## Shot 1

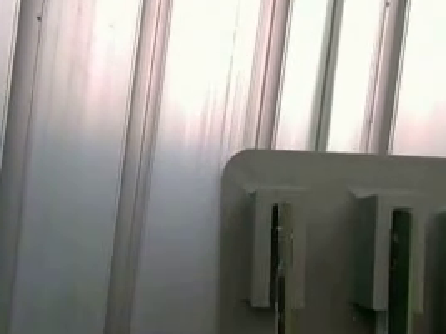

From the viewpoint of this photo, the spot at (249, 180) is 218 mm away.
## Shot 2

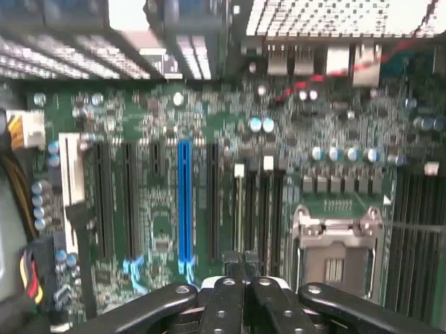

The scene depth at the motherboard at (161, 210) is 218 mm.
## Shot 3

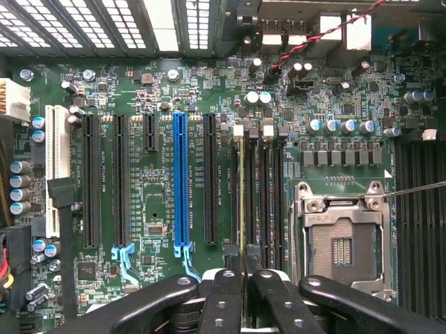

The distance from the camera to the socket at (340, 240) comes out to 200 mm.
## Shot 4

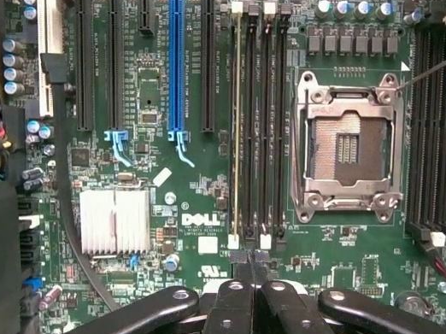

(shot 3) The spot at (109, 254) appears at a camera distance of 191 mm.
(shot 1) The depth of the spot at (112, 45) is 227 mm.
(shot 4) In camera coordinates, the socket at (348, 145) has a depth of 228 mm.
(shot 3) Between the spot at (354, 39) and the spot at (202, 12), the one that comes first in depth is the spot at (202, 12).
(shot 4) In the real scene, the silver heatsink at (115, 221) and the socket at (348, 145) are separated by 166 mm, point to point.
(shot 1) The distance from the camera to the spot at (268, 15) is 231 mm.
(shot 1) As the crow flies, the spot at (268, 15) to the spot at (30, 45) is 80 mm.
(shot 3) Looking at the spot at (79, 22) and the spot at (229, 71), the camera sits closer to the spot at (79, 22).
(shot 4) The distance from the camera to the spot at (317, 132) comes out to 226 mm.
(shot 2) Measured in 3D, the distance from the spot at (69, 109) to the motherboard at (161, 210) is 100 mm.
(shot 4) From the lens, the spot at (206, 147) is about 230 mm away.
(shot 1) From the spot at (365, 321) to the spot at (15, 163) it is 128 mm.
